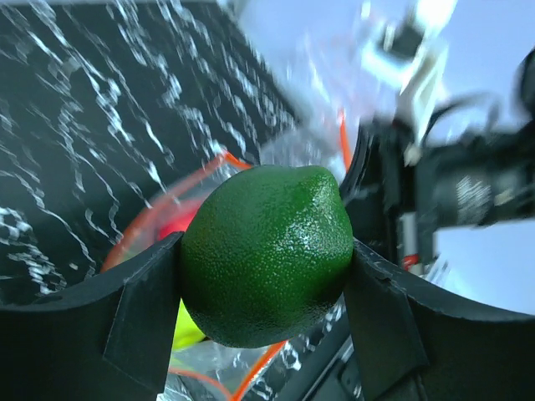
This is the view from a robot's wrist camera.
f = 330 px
For the lime at (266, 256), the width is 0.06 m.
From the viewpoint of this photo, the lime at (266, 256) is 0.10 m away.
